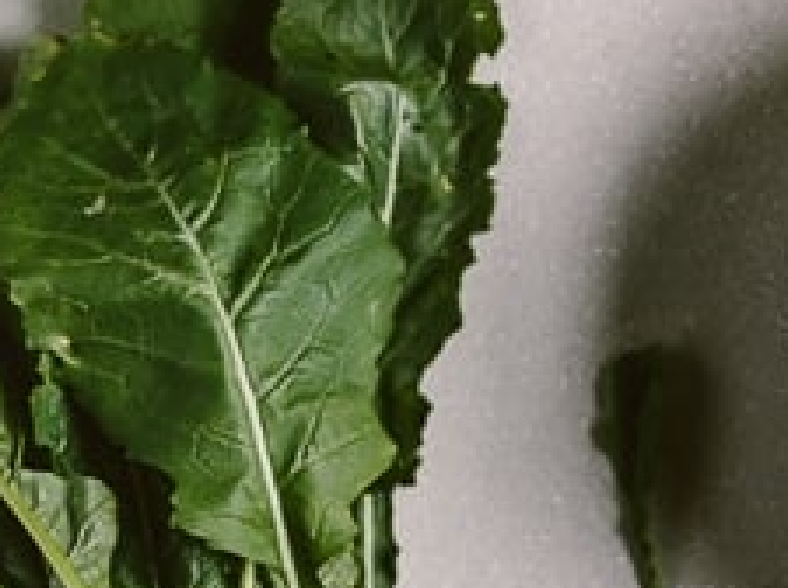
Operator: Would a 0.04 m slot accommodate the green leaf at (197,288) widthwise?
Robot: No
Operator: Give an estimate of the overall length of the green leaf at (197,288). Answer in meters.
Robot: 0.111
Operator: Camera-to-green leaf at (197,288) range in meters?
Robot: 0.809
